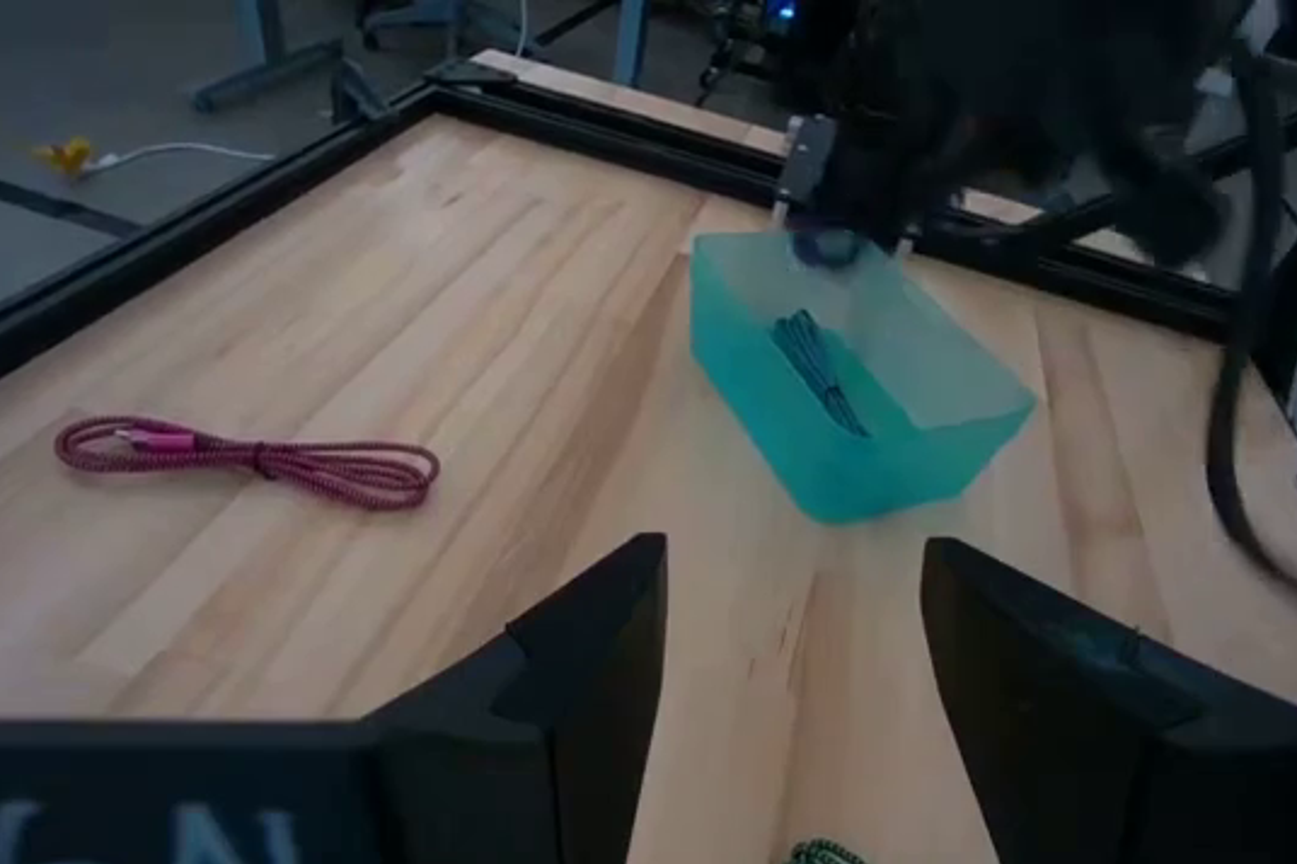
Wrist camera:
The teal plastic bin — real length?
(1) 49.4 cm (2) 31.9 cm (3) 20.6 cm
3
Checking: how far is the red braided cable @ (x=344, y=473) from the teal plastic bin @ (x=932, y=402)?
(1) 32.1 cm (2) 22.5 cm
1
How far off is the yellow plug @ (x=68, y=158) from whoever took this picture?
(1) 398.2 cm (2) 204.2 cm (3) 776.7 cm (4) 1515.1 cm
2
